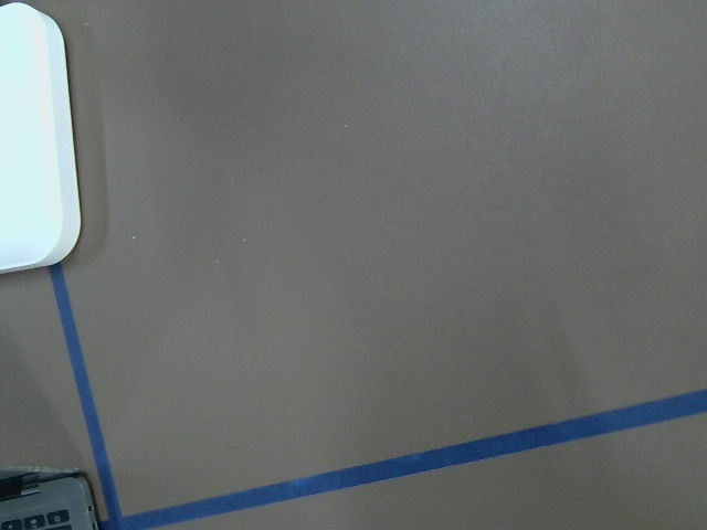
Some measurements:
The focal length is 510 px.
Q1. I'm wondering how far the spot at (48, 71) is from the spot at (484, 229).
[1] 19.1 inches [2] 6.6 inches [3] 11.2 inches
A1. [3] 11.2 inches

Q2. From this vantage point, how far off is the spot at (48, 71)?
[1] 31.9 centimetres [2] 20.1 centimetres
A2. [1] 31.9 centimetres

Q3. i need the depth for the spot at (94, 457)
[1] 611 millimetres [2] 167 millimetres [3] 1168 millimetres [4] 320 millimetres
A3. [4] 320 millimetres

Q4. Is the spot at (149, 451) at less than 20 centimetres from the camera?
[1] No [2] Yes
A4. [1] No

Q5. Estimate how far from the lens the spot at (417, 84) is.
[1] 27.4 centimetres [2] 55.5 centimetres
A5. [1] 27.4 centimetres

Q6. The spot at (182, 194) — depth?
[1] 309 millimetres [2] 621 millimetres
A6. [1] 309 millimetres

